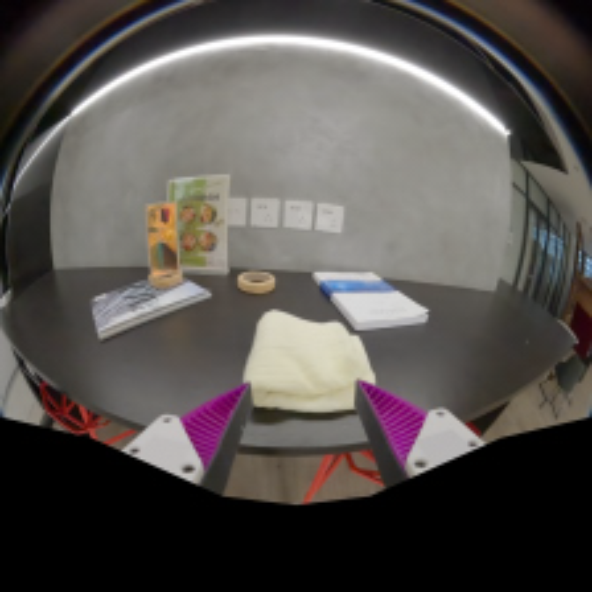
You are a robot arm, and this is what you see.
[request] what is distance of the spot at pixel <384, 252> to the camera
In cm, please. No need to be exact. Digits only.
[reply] 77
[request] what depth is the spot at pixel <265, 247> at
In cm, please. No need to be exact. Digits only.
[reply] 74
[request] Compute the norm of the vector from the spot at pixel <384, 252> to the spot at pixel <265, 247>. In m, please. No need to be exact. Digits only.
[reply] 0.41
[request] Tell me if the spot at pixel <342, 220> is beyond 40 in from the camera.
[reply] No
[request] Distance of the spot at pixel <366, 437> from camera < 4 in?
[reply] No
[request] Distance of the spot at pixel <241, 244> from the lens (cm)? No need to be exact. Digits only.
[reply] 73
